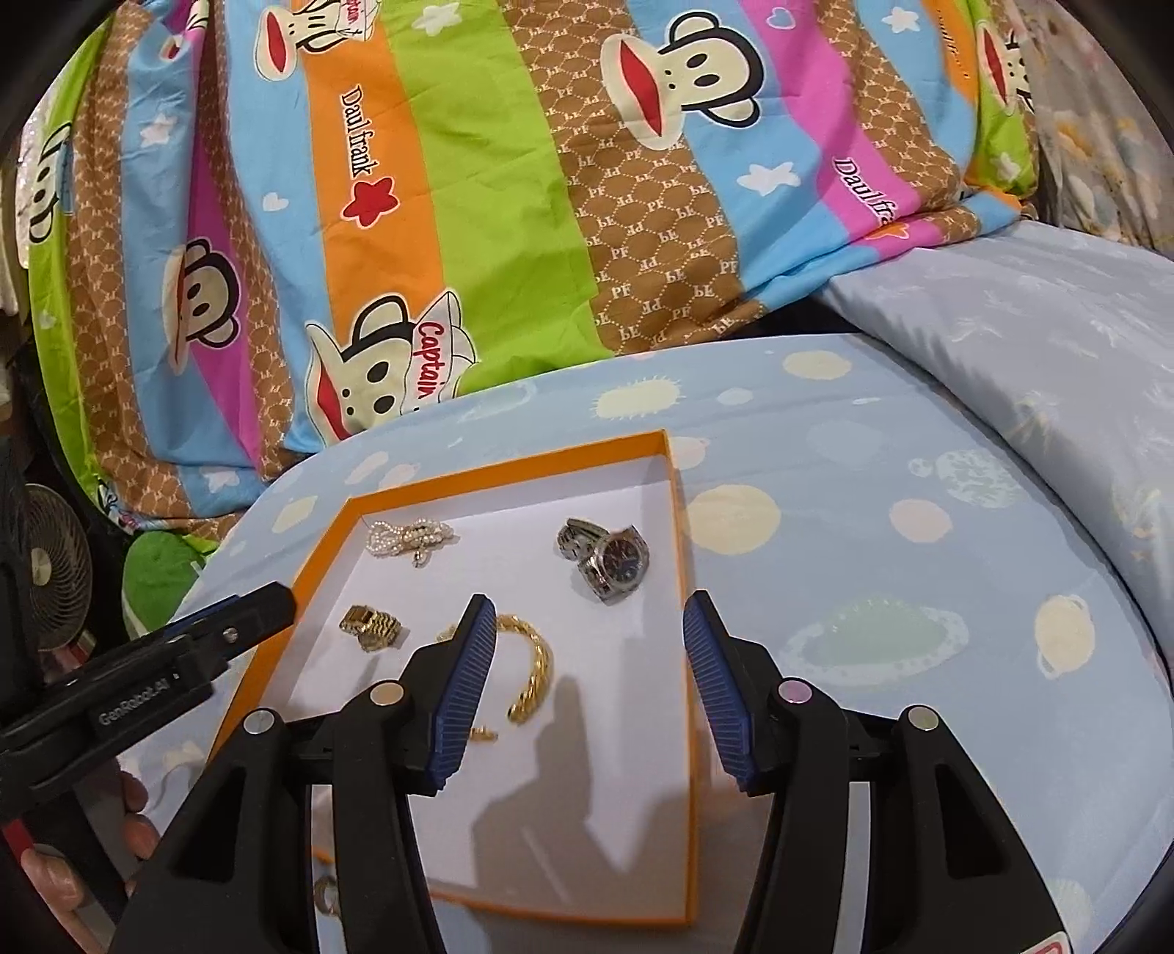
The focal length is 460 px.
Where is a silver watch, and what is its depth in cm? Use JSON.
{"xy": [613, 561], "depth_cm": 18.3}
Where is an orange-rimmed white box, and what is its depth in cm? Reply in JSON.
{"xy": [572, 816], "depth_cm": 11.8}
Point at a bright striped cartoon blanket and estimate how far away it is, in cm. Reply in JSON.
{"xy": [312, 223], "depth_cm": 37.9}
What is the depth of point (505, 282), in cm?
40.3
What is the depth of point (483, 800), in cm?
12.9
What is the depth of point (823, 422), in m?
0.238
